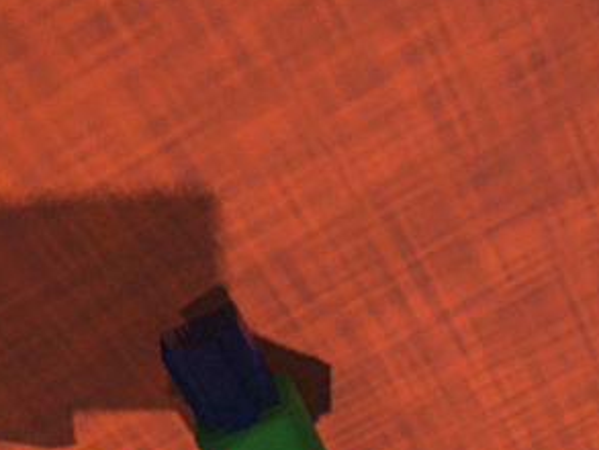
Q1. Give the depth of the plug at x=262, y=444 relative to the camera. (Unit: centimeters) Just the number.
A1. 12.5

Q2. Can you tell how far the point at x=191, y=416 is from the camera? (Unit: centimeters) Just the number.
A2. 13.6

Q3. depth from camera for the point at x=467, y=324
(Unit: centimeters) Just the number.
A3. 13.6

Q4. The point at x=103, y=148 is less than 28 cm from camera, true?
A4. Yes.

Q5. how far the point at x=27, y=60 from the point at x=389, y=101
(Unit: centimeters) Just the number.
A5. 4.5

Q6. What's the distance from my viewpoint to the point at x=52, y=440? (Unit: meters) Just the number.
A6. 0.134

